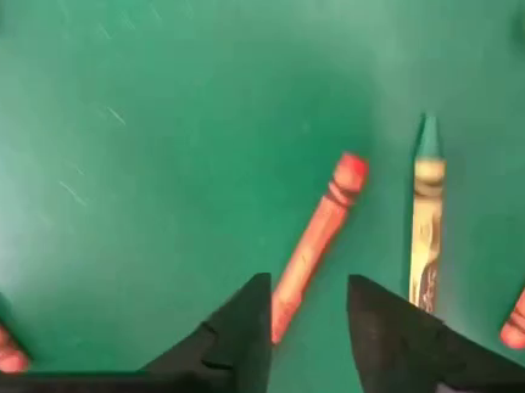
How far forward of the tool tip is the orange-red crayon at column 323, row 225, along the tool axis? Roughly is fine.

2 centimetres.

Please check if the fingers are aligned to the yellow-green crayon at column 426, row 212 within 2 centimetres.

Nope.

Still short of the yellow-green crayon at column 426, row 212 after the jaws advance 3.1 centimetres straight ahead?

Nope.

